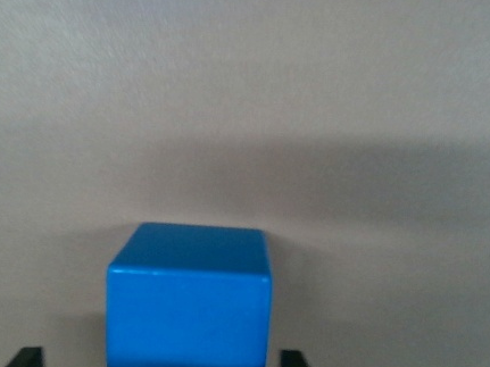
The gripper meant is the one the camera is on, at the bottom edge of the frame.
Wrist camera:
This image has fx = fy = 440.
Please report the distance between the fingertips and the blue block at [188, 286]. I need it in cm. 5.1cm, roughly.
